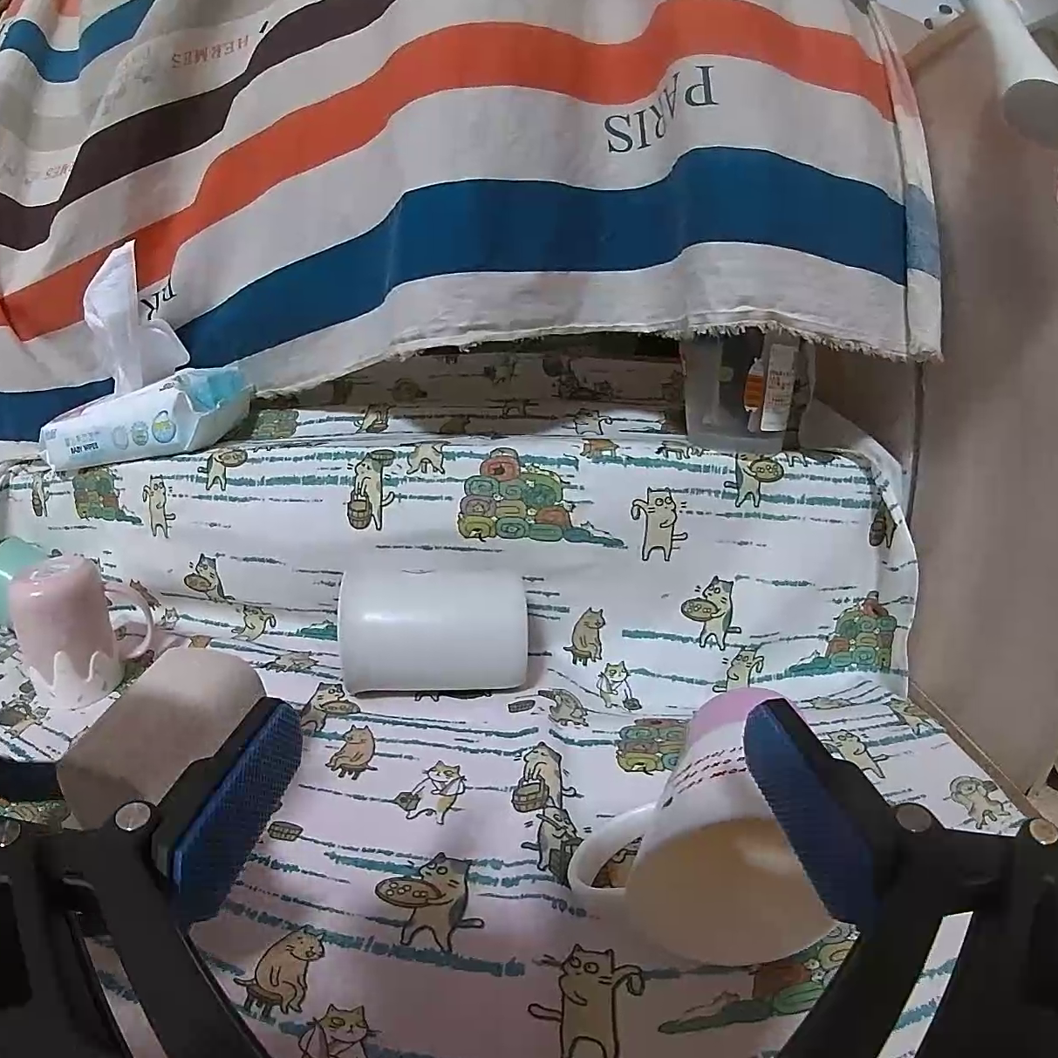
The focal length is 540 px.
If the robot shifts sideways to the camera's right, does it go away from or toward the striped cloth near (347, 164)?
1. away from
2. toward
1
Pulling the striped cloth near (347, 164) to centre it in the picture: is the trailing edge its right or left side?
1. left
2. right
1
